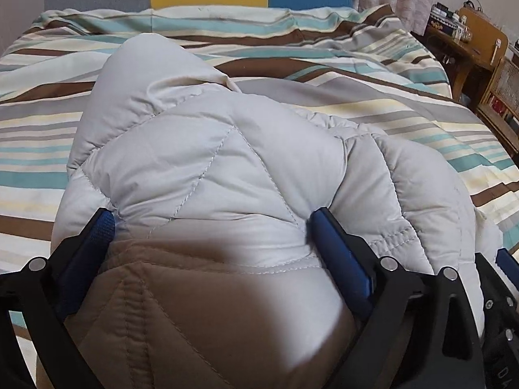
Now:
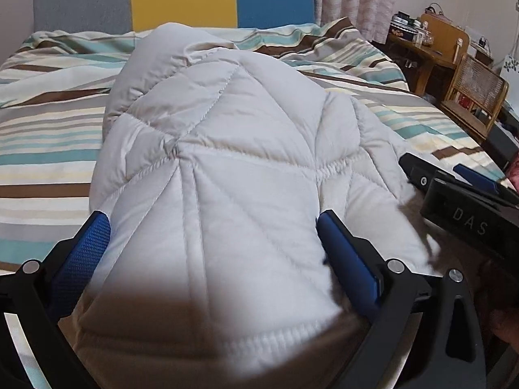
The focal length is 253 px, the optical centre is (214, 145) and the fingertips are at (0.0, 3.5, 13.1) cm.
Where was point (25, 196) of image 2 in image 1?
[3, 231]
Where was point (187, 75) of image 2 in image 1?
[148, 139]
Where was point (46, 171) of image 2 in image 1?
[23, 198]
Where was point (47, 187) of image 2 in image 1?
[24, 222]
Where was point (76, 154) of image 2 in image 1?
[54, 179]
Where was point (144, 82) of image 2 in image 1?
[96, 134]
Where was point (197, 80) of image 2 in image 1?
[164, 150]
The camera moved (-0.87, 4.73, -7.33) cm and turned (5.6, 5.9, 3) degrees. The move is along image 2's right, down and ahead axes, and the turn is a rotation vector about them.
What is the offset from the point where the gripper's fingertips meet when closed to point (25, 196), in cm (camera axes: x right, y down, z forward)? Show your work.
Same point in image 1: (3, 231)
Lens distortion: too large to triangulate
Depth by eye ≈ 19.7 cm
Right of the camera ≈ -18.8 cm
Down from the camera ≈ 5.1 cm
Offset = (right, down, depth) - fingertips = (-18.8, 5.1, 19.7) - (0.0, 3.5, 13.1) = (-18.8, 1.6, 6.6) cm
Between the fingers? no
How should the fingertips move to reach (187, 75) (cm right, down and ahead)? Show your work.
Same point in image 1: (148, 139)
Lens distortion: small
Without the rotation = (148, 139) rotated by (-5.6, -5.9, -3) degrees = (119, 168)
Disparity in y = 168 - 75 = 93 px
Pixels from centre = 168 - 145 = 23 px
Depth = (focal length · move down - pixels from centre · move ahead) / disparity = (253 · 4.73 - 23 · (-7.33)) / 93 = (1196.69 - (-168.59)) / 93 = 1365.28 / 93 = 14.7 cm
Right of the camera = (x - centre x) · depth / focal length = (187 - 214) · 14.7 / 253 = -1.6 cm
Down from the camera = (y - centre y) · depth / focal length = (75 - 145) · 14.7 / 253 = -4.1 cm
Offset = (right, down, depth) - fingertips = (-1.6, -4.1, 14.7) - (0.0, 3.5, 13.1) = (-1.6, -7.6, 1.6) cm
Between the fingers? no
